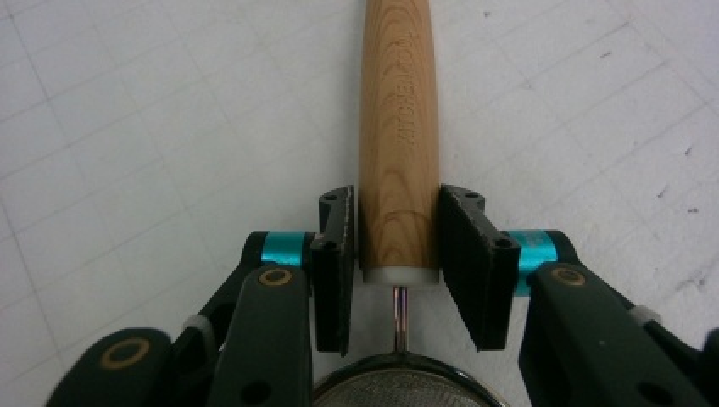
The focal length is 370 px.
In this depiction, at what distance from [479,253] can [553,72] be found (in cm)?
10.0

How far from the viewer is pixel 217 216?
121 millimetres

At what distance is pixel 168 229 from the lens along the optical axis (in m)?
0.12

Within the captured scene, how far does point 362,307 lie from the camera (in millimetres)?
101

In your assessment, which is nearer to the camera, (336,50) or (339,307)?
(339,307)

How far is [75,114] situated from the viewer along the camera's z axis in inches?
5.10

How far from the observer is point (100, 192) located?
4.82 inches

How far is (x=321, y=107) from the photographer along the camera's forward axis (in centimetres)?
13.1

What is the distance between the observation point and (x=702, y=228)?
11.9 centimetres

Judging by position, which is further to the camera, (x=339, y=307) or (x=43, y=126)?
(x=43, y=126)

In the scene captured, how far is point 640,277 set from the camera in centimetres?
11.5

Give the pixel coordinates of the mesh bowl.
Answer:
(404, 384)

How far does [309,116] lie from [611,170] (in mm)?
105

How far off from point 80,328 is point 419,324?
0.10 m

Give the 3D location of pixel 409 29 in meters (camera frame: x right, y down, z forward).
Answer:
(0.015, -0.050, 0.106)

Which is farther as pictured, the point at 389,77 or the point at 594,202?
the point at 594,202

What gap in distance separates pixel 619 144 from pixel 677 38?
0.05 m

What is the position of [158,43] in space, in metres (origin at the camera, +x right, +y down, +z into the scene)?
(-0.075, -0.060, 0.137)
